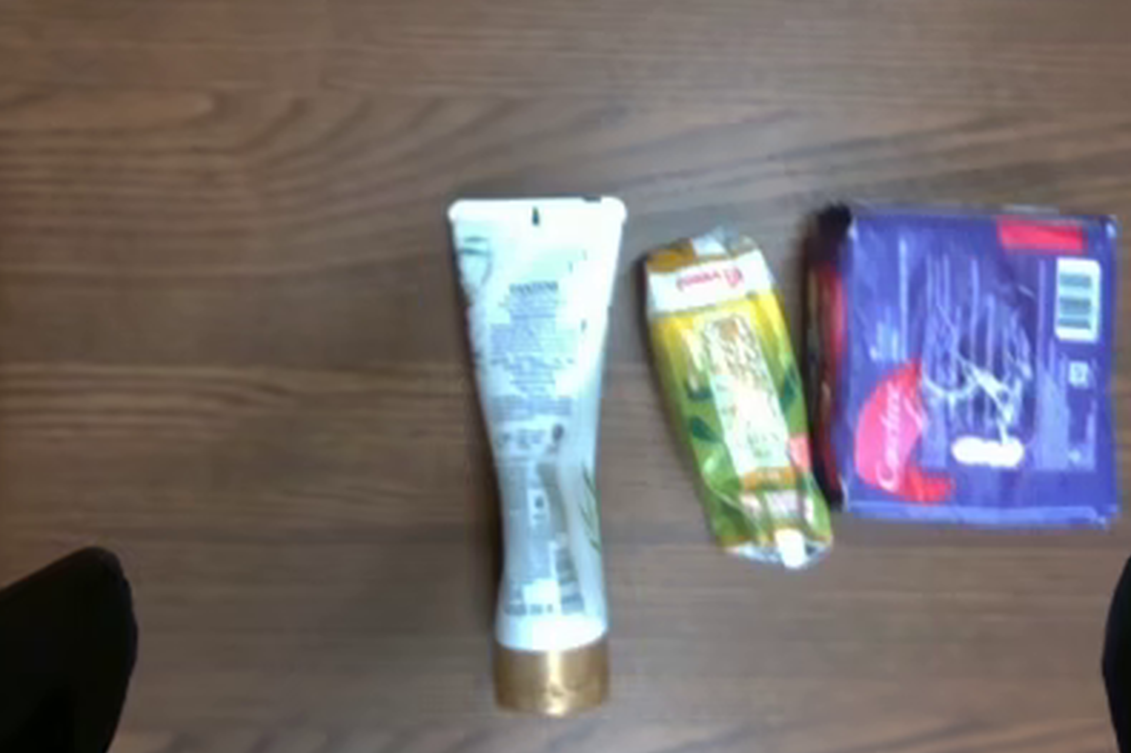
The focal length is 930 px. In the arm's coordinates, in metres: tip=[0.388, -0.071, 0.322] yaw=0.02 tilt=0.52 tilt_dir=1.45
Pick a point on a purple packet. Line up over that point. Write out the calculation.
Purple packet: at (960, 333)
Going straight down, the gripper lands at: (546, 400)
Offset right in the image ≈ 0.165 m
Offset up in the image ≈ 0.029 m
Image right, in the arm's axes = (cos(yaw), sin(yaw)) = (cos(0.02), sin(0.02)) = (1.000, 0.020)
Image up, in the arm's axes = (-sin(yaw), cos(yaw)) = (-0.020, 1.000)
Move = offset right · image right + offset up · image up = 0.165 · (1.000, 0.020) + 0.029 · (-0.020, 1.000) = (0.164, 0.032) m
New position = tip + move = (0.388, -0.071) + (0.164, 0.032) = (0.552, -0.039) m
Length of the move = √(0.164² + 0.032²) = 0.167 m
Lined up to begin with (within 0.02 m)? 0.167 ≥ 0.02, so no
